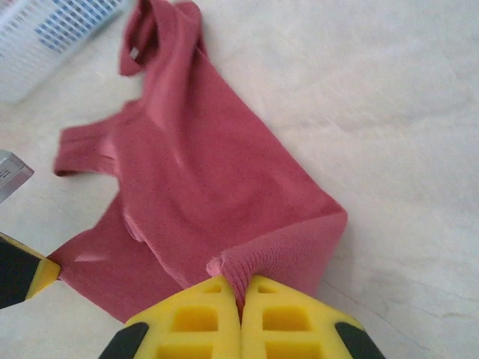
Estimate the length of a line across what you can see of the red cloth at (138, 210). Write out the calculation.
Real size ≈ 23.6 cm
Edge pixels: (61, 266), (261, 122)
Size in the image = √((261 − 61)² + (266 − 122)²) = 246 px
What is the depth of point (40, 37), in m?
0.416
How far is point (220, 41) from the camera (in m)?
0.343
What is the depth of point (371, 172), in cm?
22.5
